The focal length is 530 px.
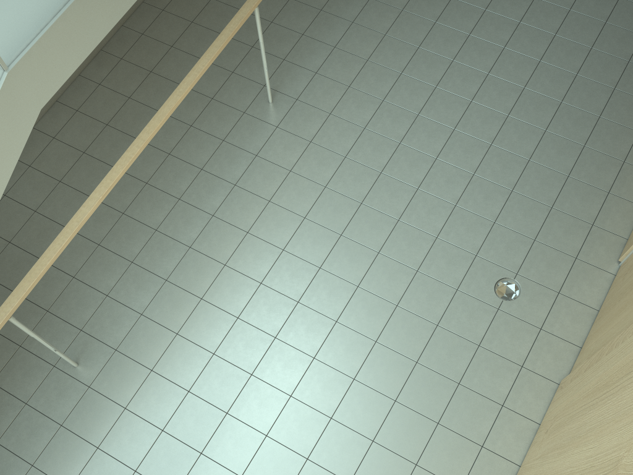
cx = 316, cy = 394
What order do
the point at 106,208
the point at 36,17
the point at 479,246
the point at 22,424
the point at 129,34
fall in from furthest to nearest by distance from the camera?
the point at 129,34 > the point at 106,208 > the point at 479,246 > the point at 22,424 > the point at 36,17

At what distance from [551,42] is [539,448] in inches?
142

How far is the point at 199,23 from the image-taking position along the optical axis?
472 cm

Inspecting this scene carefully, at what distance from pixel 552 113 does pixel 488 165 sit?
742 mm

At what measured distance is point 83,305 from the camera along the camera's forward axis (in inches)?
155

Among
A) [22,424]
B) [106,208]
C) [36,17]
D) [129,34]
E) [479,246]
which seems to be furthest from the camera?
[129,34]

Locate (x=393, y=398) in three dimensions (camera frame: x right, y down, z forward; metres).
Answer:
(0.53, 0.03, 3.61)

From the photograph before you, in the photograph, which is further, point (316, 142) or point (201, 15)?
point (201, 15)

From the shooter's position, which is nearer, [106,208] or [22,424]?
[22,424]

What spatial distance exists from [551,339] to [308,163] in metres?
2.32

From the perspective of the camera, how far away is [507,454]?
3.46m

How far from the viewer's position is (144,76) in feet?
15.0

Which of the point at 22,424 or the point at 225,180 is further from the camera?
the point at 225,180

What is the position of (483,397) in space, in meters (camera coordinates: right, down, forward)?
(1.14, 0.02, 3.58)

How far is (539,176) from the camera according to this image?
161 inches

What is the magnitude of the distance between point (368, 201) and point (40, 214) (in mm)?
2606

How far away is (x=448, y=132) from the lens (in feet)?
13.9

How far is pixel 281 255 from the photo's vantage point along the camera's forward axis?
13.1ft

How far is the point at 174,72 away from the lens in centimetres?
456

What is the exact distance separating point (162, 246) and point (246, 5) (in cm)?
173

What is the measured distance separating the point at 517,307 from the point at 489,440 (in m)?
1.01

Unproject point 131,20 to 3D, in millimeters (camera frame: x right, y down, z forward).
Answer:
(-1680, -3392, 4765)

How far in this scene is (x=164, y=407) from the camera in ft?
12.0
